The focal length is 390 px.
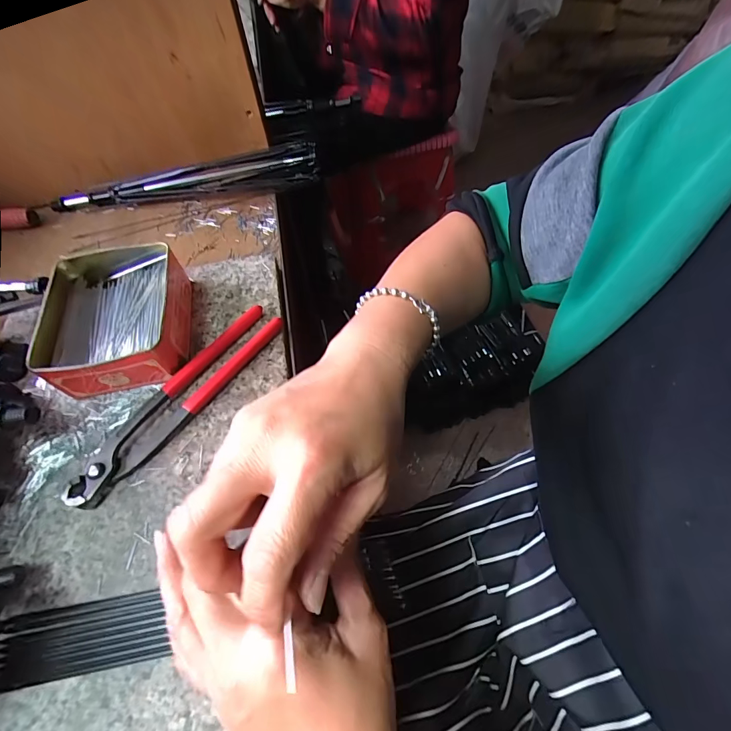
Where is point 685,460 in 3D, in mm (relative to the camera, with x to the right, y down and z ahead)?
(161, 47, 193)

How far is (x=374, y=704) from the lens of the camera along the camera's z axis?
17.1 centimetres

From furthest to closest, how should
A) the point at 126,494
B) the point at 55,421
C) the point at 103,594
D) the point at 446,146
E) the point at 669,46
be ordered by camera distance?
1. the point at 669,46
2. the point at 446,146
3. the point at 55,421
4. the point at 126,494
5. the point at 103,594

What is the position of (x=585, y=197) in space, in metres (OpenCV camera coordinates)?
(0.135, -0.103, 0.232)

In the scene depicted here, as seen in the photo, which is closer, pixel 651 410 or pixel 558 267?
pixel 651 410

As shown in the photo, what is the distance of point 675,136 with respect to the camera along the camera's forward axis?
19.3cm

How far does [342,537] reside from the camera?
173mm

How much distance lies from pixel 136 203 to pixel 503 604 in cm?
59.0

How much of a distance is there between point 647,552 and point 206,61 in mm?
556

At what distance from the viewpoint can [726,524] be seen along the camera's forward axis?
0.574 feet

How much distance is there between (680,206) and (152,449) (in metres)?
0.37

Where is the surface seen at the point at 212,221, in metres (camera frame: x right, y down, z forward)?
(-0.183, -0.173, 0.469)

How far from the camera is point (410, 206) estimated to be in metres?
1.28

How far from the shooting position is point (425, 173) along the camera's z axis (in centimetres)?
107.8

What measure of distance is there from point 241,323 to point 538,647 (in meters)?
0.37

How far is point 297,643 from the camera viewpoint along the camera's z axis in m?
0.17

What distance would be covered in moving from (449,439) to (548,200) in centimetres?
91.2

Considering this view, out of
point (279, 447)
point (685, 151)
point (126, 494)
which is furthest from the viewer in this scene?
point (126, 494)

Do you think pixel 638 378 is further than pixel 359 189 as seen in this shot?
No

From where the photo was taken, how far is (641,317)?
222mm

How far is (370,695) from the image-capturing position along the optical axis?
172mm

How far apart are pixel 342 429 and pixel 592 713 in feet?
1.00
